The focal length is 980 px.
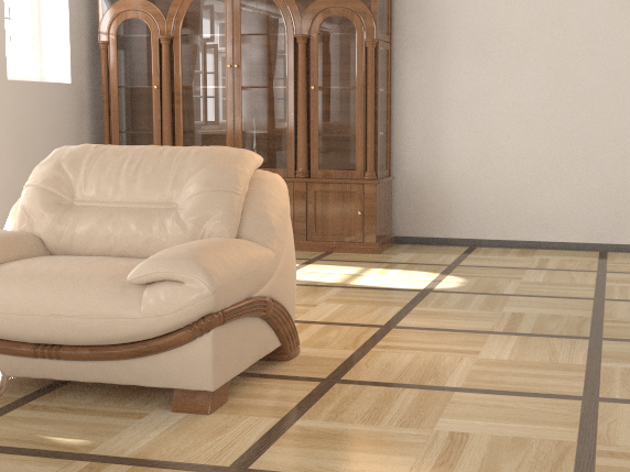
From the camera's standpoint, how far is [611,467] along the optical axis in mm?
2857

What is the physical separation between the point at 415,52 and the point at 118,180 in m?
4.00

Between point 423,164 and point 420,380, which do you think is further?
point 423,164

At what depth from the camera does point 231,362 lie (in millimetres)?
3569

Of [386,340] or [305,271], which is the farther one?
[305,271]

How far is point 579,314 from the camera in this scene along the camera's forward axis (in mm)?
5041

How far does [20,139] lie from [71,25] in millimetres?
1097

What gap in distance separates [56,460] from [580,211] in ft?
17.2

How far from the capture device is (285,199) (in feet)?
13.7

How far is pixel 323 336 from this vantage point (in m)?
4.60

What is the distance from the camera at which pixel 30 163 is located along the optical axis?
281 inches

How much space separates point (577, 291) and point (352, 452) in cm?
305

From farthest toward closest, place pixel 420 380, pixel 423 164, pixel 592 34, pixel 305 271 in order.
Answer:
pixel 423 164
pixel 592 34
pixel 305 271
pixel 420 380

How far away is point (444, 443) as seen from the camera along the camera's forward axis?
309cm

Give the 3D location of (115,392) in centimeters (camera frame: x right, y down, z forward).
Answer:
(-74, 58, 373)

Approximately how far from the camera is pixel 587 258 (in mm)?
6998

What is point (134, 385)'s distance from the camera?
150 inches

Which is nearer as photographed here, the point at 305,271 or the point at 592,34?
the point at 305,271

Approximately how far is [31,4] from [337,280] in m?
3.30

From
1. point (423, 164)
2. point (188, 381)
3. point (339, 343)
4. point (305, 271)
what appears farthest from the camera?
point (423, 164)

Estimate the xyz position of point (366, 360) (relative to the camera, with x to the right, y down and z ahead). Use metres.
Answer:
(0.22, 0.53, 4.15)

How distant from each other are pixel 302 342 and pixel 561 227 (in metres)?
3.56

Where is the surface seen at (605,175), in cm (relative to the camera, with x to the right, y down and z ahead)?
(220, -46, 726)
